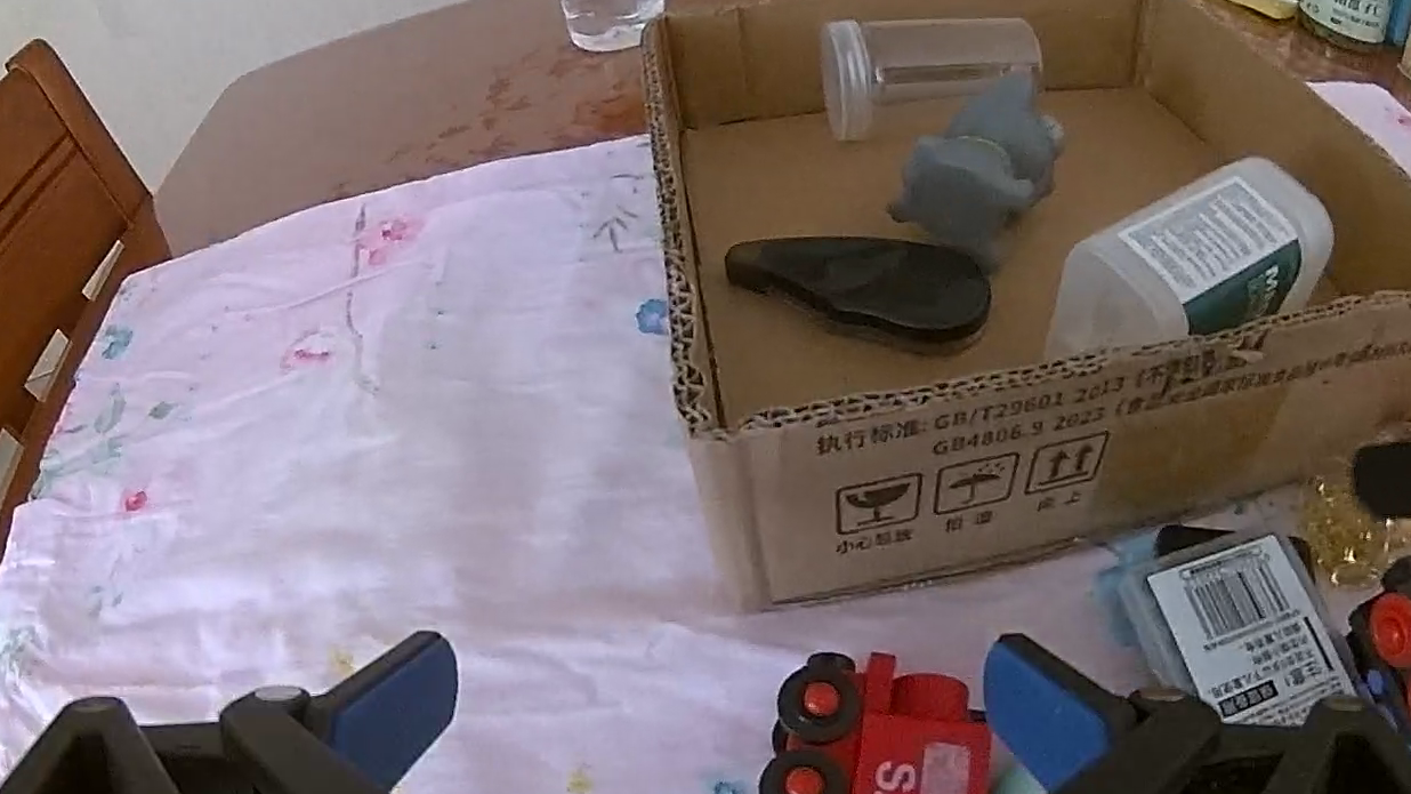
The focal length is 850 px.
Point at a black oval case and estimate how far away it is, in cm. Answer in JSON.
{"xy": [863, 291], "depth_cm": 26.0}
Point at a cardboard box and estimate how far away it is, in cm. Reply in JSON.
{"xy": [960, 474], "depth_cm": 18.9}
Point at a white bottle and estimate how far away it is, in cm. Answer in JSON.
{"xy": [1194, 263], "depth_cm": 18.9}
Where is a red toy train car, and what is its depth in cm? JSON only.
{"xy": [886, 777], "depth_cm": 16.7}
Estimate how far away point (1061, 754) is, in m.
0.108
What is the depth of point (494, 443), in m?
0.273
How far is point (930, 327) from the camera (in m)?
0.250
